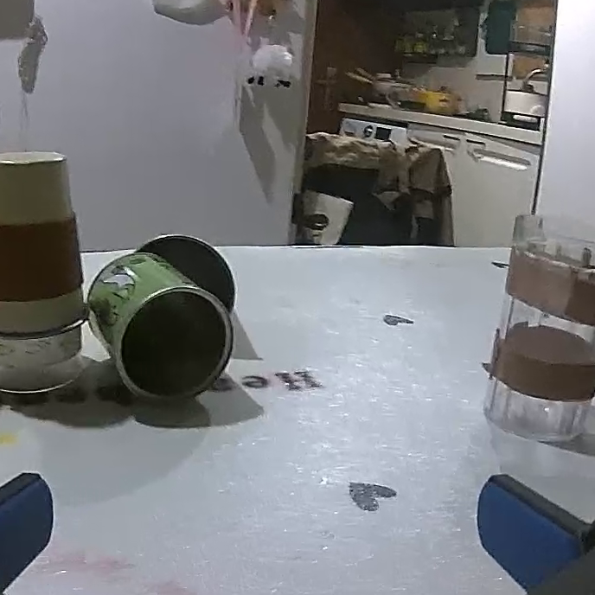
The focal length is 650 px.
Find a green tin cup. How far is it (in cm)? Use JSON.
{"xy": [163, 326], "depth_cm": 38.8}
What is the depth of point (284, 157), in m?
1.352
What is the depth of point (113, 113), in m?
1.201
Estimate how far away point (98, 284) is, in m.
0.414
